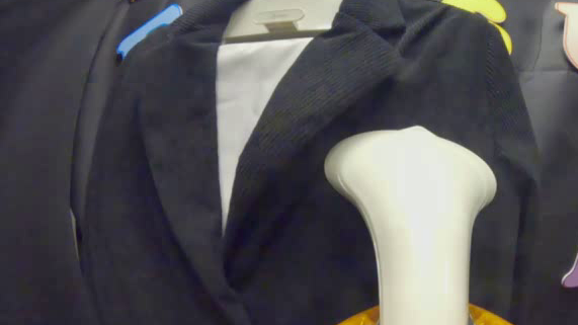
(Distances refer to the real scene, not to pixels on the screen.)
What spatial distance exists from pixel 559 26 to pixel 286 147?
0.88 metres

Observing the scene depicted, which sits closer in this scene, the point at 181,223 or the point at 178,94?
the point at 181,223

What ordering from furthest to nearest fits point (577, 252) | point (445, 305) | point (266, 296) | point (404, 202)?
point (577, 252), point (266, 296), point (404, 202), point (445, 305)

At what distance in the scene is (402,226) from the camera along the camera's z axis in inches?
4.72

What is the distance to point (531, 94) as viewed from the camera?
597 mm

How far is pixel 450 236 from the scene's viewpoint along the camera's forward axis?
0.373 feet

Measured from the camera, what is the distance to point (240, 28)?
0.29m

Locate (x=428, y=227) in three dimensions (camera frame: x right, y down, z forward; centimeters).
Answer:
(5.2, 2.9, 11.6)

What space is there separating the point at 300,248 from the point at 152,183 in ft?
0.43

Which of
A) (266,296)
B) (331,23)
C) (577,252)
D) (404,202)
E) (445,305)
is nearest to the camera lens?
(445,305)

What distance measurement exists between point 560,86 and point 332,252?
756 millimetres

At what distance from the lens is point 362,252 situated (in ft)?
0.67

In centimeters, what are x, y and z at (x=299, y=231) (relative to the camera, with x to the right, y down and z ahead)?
(0.5, 5.1, 21.4)

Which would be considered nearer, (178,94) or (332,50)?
(332,50)

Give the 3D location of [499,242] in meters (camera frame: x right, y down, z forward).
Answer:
(0.140, 0.064, 0.186)

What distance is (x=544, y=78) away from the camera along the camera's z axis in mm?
591

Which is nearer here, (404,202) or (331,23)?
(404,202)

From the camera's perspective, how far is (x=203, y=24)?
0.948 feet

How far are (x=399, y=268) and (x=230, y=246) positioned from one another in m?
0.13

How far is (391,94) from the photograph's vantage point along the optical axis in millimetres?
228

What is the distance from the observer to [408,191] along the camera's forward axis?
0.13 meters

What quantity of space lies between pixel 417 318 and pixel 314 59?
0.20 m

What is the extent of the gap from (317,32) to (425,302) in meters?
0.25
